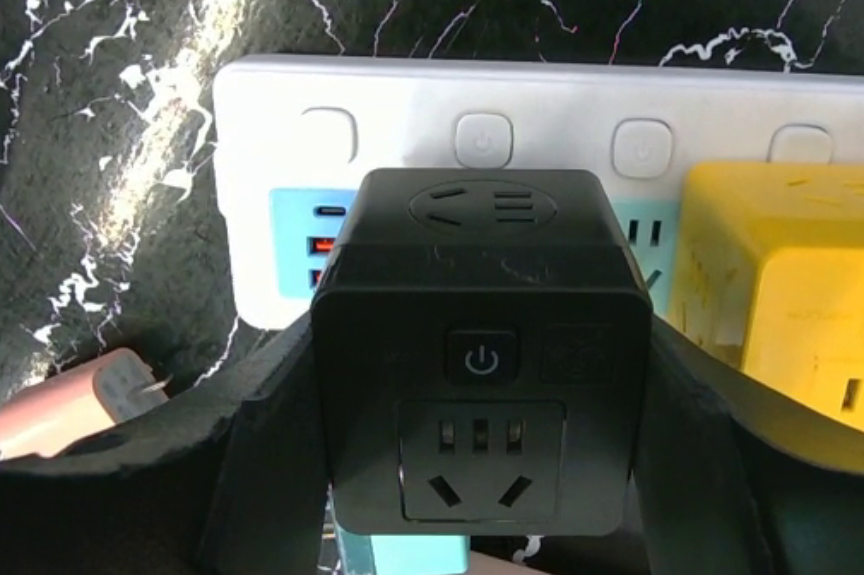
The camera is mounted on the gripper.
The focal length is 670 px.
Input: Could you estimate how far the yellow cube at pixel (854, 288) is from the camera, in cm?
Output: Estimated at 12.9 cm.
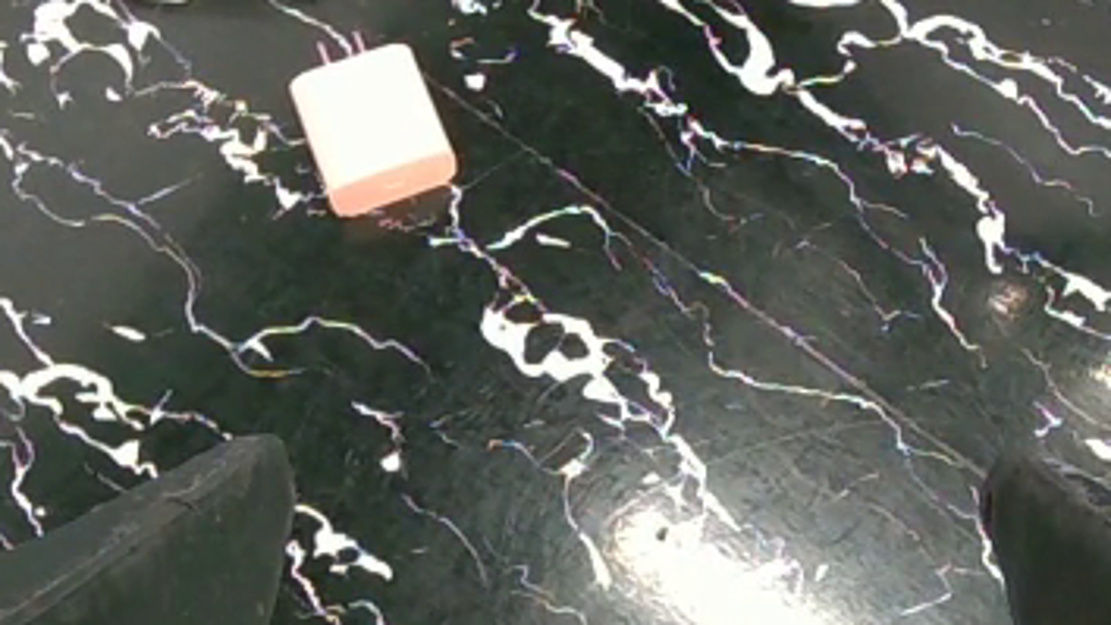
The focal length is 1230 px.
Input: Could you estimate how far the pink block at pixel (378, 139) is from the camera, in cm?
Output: Estimated at 39.2 cm.
